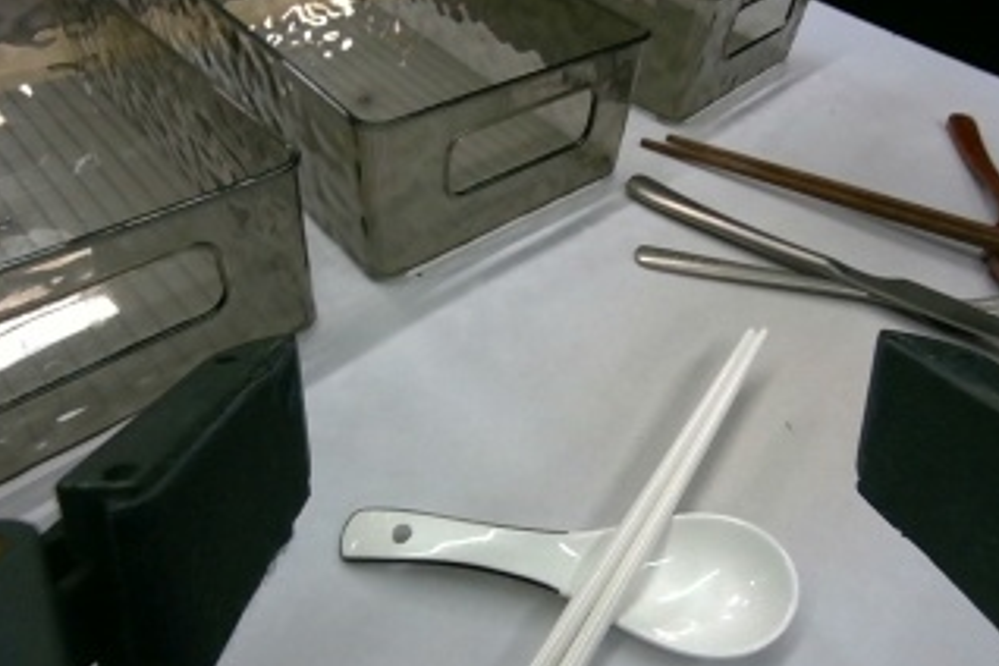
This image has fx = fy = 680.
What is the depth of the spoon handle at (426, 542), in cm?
21.1
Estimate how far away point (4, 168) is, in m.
0.312
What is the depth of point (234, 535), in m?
0.075
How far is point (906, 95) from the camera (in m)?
0.465
